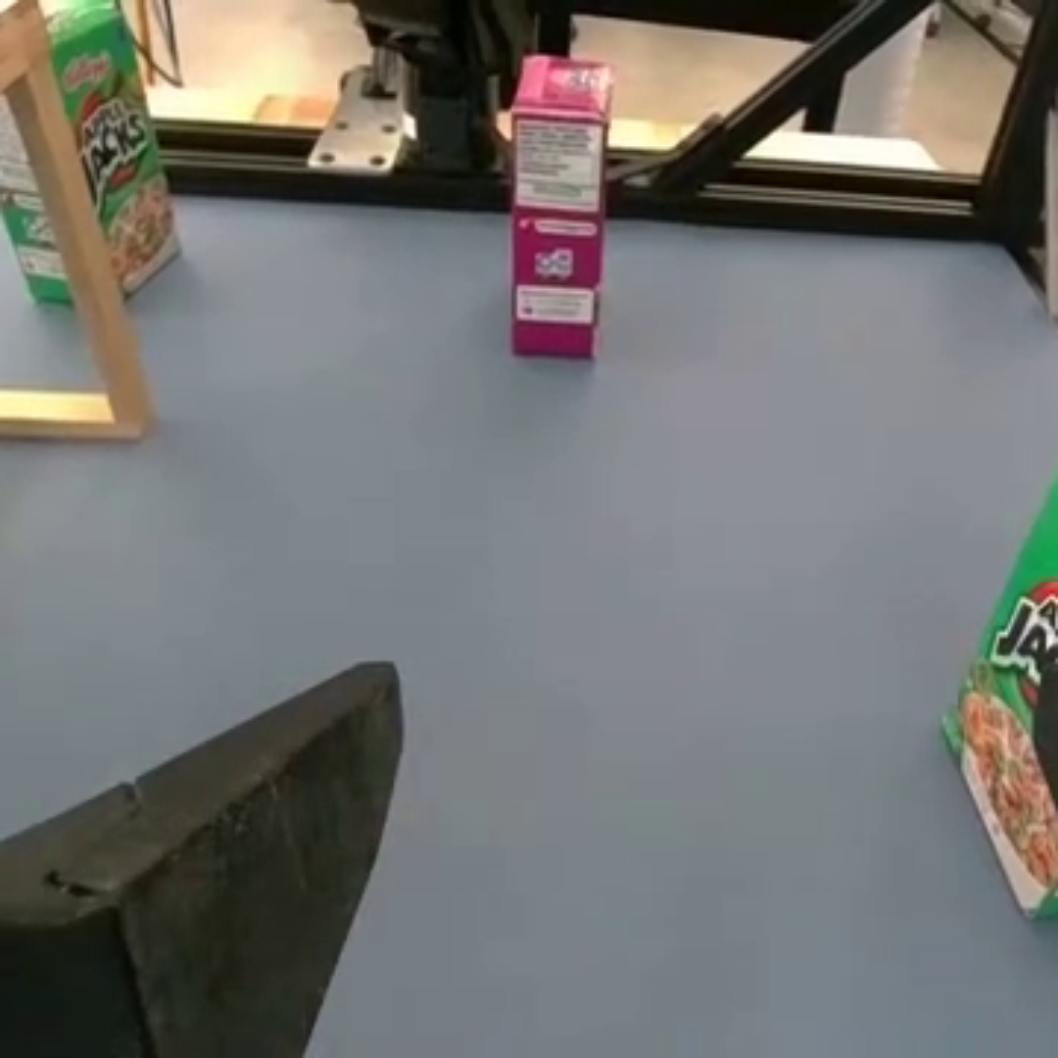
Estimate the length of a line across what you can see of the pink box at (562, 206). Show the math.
Physical span ≈ 4.1 cm
Edges: (513, 204), (604, 209)
Span in the image = √((604 − 513)² + (209 − 204)²) = 91 px
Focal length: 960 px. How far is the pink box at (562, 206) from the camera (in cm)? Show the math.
Distance = focal length × physical span / span in the image = 960 × 4.1 / 91 = 43.3 cm
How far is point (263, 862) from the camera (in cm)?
7.5
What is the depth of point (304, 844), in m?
0.08
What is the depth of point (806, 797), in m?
0.31
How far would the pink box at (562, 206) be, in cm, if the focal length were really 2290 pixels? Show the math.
Distance = focal length × physical span / span in the image = 2290 × 4.1 / 91 = 103.2 cm
